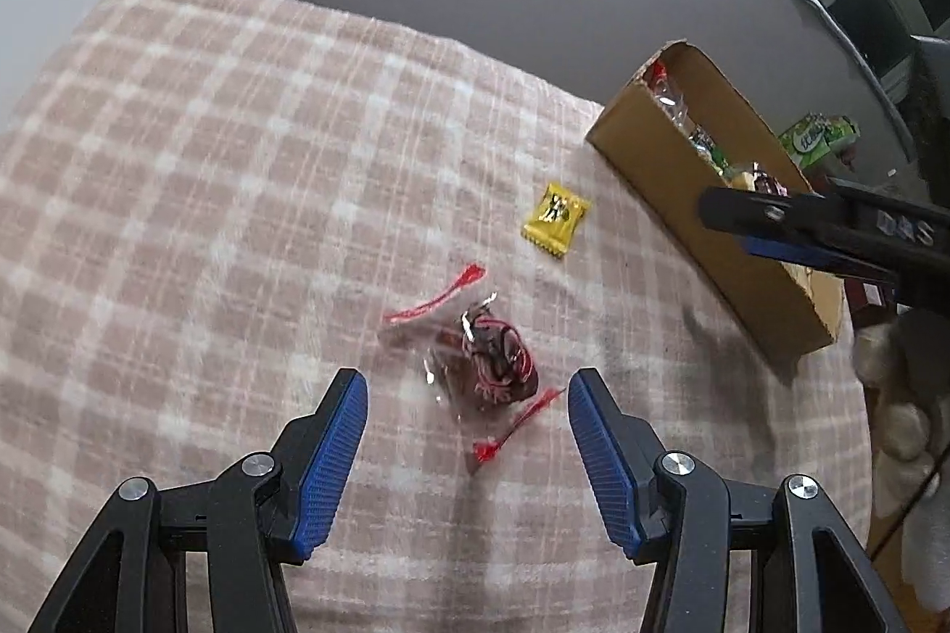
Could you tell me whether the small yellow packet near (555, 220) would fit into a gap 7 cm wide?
yes

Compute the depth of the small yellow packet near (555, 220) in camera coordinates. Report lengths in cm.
25.2 cm

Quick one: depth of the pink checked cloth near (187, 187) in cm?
17.9 cm

